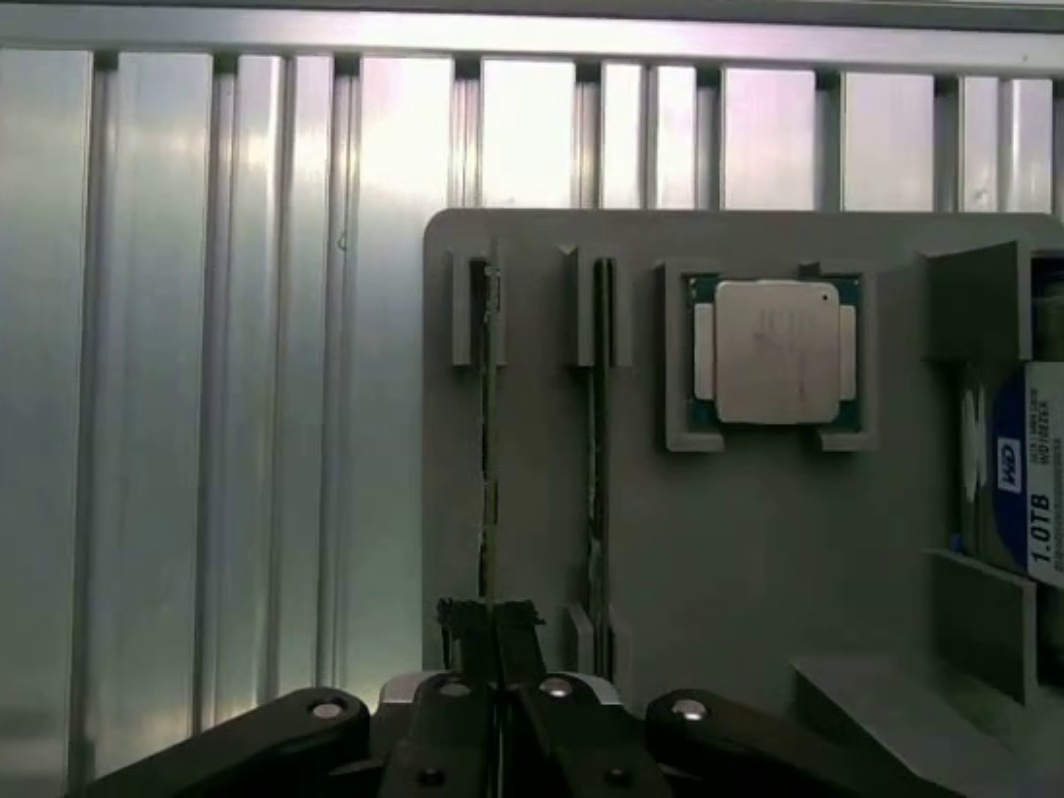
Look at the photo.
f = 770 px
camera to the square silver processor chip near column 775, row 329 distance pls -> 229 mm.
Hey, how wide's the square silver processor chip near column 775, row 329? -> 38 mm.
